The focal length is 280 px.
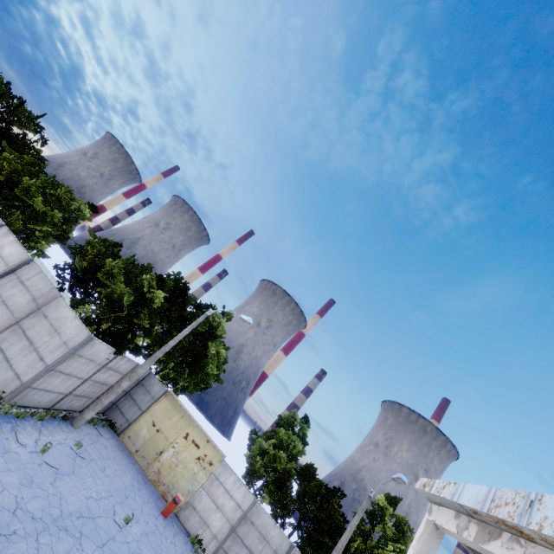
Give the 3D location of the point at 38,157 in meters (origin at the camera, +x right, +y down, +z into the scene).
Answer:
(-21.05, -10.58, 24.45)

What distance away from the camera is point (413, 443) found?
261 ft

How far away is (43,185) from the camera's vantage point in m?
19.1

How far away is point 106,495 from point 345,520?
687 inches

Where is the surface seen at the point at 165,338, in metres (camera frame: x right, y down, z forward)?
(-7.92, 4.41, 19.72)

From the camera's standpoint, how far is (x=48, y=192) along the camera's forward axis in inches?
671

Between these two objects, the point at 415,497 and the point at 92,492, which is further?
the point at 415,497

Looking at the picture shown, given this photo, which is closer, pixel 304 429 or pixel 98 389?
pixel 98 389

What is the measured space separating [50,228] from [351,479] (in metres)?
90.5

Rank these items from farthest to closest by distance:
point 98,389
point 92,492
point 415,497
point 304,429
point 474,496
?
1. point 415,497
2. point 304,429
3. point 98,389
4. point 92,492
5. point 474,496

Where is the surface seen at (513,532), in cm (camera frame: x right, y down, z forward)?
(405, 438, 474)

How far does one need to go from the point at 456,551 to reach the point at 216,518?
105 metres

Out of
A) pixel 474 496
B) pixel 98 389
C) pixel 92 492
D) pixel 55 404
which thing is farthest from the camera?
pixel 98 389

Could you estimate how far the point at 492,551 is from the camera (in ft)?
16.0

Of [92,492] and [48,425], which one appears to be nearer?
[92,492]

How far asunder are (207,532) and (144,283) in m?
14.9

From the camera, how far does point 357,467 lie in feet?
260

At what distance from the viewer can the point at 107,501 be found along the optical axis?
464 inches

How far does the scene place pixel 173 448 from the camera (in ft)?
57.8

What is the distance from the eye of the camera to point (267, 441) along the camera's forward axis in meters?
30.1

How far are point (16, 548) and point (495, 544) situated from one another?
11.1 metres

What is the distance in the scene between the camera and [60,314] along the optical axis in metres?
12.4

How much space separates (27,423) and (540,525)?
15.8m
